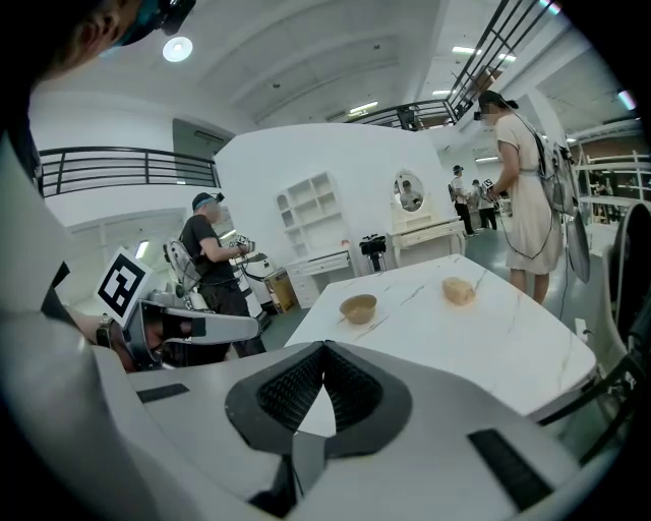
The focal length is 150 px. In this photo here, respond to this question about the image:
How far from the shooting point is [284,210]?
2346 millimetres

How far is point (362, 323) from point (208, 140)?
5.095 metres

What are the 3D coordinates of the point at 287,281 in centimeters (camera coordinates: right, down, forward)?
(-65.2, 28.7, 259.6)

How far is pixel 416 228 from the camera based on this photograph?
173.5cm

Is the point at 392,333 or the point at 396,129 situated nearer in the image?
the point at 392,333

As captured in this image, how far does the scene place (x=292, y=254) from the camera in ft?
8.482

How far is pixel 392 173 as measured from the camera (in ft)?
6.548

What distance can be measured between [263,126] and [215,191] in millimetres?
2757

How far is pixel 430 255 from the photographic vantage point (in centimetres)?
210.4

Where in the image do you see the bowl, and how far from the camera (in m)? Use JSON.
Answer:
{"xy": [359, 308], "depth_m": 0.483}

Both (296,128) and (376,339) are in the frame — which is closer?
(376,339)

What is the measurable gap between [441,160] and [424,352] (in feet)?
17.895

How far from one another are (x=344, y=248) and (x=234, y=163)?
9.451 ft

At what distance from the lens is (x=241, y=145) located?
2424mm

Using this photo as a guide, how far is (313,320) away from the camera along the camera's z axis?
545 millimetres

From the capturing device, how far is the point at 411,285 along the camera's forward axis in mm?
529

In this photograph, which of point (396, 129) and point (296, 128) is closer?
point (396, 129)

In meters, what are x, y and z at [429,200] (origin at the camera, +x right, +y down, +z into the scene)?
(1.585, -0.968, 1.955)
